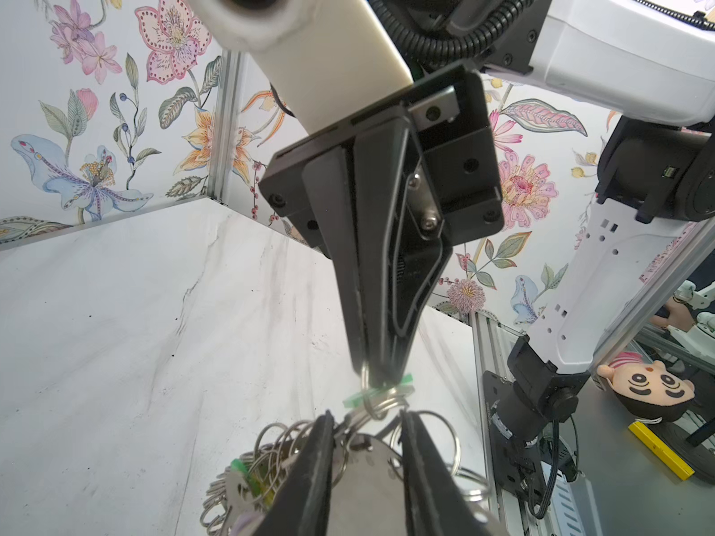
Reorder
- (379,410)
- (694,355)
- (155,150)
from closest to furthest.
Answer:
(379,410) → (155,150) → (694,355)

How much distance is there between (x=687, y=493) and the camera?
0.475 meters

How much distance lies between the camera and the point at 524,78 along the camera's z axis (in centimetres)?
19.0

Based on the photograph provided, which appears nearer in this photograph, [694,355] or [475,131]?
[475,131]

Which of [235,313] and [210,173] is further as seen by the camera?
[210,173]

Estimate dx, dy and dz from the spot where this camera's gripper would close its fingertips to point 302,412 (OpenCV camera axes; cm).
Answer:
(-7.0, 11.7, 28.1)

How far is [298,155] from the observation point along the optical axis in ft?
0.425

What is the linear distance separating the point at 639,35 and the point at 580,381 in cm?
35.0

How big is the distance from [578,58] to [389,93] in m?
0.156

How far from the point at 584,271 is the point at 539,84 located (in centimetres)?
21.9

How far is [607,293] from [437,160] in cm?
31.0

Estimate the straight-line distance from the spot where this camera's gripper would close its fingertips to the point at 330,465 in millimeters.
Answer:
15

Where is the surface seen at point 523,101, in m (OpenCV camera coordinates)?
(0.323, -0.302, 0.564)

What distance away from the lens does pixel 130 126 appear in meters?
0.560

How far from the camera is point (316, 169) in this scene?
117mm

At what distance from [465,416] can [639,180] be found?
357mm

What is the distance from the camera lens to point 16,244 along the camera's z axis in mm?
459

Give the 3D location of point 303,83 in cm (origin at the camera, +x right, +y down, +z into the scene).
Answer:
(-2.0, -6.6, 11.4)

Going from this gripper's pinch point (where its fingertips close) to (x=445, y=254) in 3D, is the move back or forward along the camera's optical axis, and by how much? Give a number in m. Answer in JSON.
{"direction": "forward", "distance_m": 0.041}

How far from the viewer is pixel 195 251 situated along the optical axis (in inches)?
22.39

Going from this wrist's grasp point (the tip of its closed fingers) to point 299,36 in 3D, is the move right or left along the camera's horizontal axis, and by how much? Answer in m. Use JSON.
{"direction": "left", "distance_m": 0.022}

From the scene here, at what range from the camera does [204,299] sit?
47.6 cm

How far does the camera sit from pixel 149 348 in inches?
14.97

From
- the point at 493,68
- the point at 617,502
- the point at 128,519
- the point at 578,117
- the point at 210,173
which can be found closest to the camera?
the point at 493,68

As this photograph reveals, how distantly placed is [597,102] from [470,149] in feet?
0.578

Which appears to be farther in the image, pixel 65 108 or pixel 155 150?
pixel 155 150

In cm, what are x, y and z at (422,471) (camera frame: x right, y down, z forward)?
(1.5, 4.3, 7.0)
